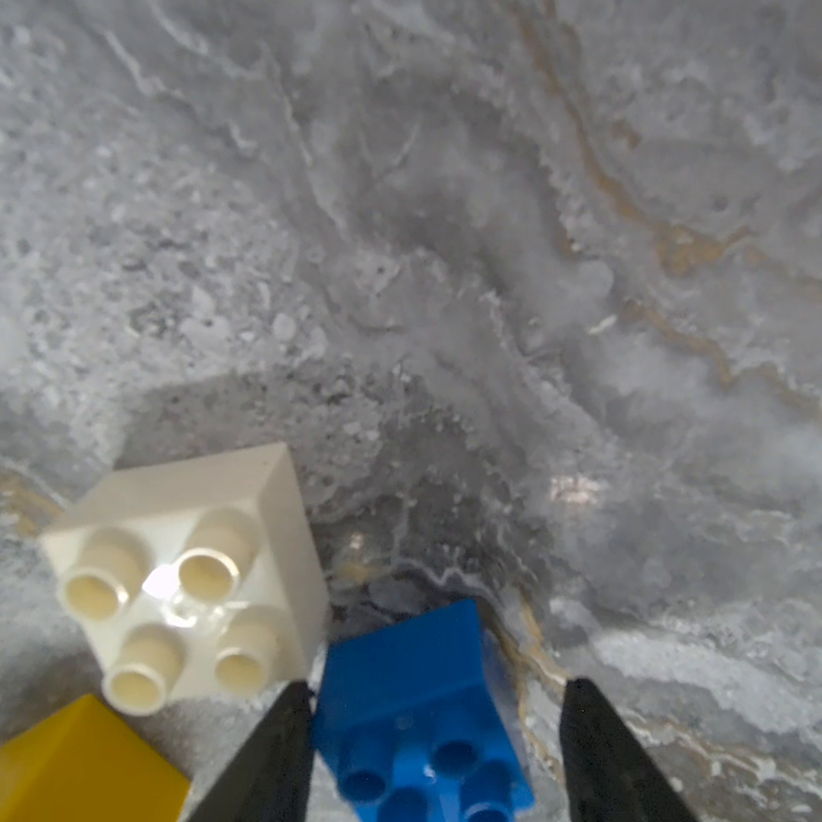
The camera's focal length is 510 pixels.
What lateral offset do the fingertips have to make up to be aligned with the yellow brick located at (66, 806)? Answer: left: 69 mm
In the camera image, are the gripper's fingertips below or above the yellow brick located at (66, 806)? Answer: above
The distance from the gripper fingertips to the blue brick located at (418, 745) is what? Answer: 12 mm
